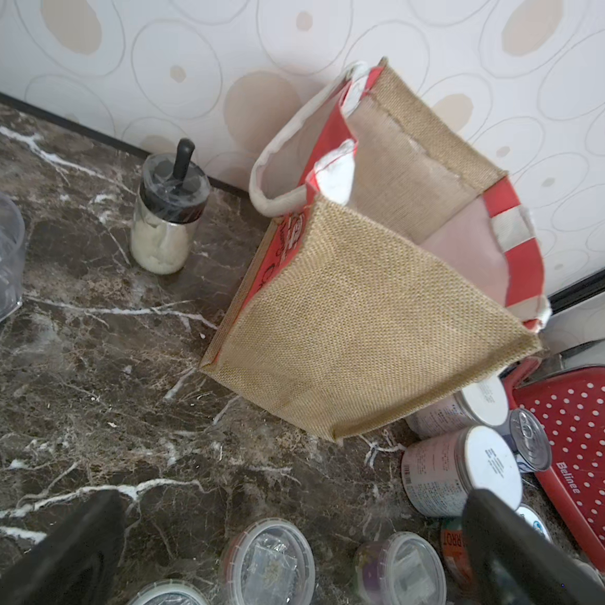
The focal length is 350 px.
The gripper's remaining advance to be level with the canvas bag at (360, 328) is 17.7 cm.
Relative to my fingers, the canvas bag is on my right.
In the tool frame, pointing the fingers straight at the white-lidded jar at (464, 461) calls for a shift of 18.0 cm right and 20.6 cm down.
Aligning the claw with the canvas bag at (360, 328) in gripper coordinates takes 5.4 cm right and 4.7 cm down.
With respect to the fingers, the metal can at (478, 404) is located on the right.
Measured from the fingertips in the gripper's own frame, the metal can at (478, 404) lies 21.8 cm right, 18.7 cm down and 25.6 cm forward.
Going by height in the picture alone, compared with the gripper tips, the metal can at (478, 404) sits higher.
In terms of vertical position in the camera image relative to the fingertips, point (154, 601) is further down.
